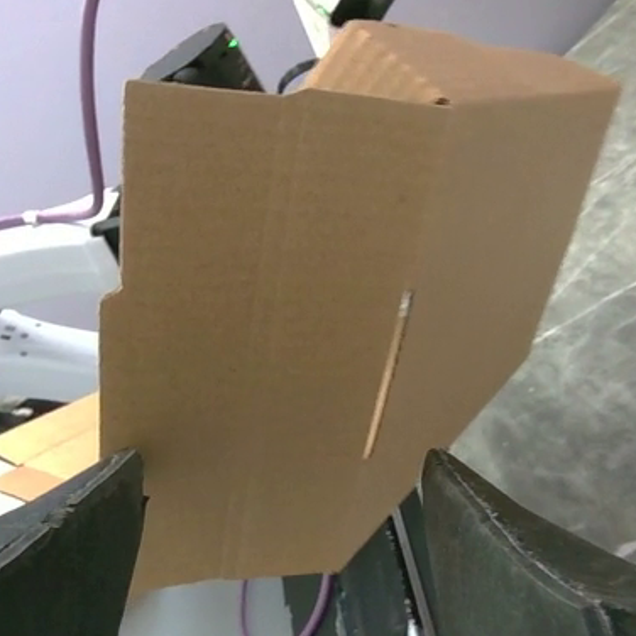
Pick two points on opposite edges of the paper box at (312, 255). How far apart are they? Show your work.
Actual size ≈ 15.7 cm
Edges: (188, 582), (400, 27)
Apparent size = √((400 − 188)² + (582 − 27)²) = 594 px
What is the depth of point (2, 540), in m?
0.091
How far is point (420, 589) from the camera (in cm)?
47.0
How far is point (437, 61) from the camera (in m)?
0.155
